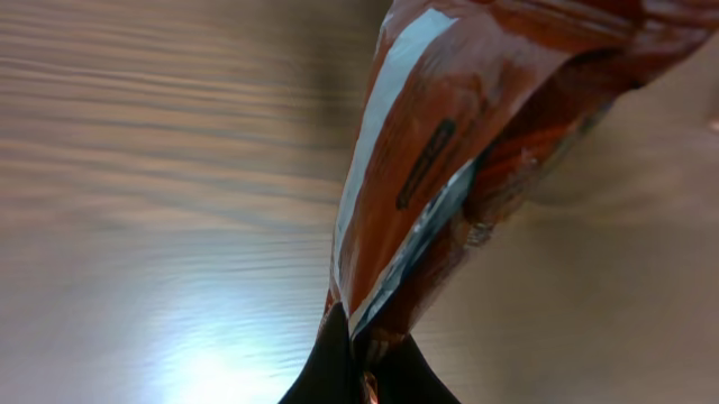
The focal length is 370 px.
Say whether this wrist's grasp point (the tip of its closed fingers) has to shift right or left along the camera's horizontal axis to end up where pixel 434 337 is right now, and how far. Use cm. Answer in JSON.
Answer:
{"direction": "right", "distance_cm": 5.6}

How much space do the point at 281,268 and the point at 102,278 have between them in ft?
0.374

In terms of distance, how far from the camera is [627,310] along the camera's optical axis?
280mm

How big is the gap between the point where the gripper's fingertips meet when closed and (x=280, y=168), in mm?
165

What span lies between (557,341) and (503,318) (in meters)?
0.049

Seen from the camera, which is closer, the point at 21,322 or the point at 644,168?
the point at 21,322

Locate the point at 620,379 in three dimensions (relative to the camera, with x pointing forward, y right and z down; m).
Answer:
(0.283, 0.207, 0.141)

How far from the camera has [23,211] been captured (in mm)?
225

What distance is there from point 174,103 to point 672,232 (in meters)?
0.374

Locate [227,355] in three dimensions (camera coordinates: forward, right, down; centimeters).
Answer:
(24.6, -8.7, 10.5)

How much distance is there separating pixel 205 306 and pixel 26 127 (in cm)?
15.6

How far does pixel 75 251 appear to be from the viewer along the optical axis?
0.230 meters

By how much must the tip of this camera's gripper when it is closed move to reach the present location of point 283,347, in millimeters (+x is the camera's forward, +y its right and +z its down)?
(155, -50, 66)

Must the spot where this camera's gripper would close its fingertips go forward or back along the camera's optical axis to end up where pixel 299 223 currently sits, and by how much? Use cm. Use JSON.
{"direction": "forward", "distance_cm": 15.1}

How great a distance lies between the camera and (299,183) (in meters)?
0.244

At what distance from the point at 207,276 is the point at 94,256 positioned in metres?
0.071

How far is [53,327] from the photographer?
0.231 meters

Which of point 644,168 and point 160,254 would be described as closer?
point 160,254

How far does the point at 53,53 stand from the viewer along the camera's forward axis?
8.71 inches

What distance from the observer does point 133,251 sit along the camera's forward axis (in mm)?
234

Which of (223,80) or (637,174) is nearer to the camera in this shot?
(223,80)

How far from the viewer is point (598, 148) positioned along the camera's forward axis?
0.268 m

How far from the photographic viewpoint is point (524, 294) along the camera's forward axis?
0.881 feet

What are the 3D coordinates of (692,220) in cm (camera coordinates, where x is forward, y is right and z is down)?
(28.1, 26.2, 1.6)

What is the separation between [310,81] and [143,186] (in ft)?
0.419
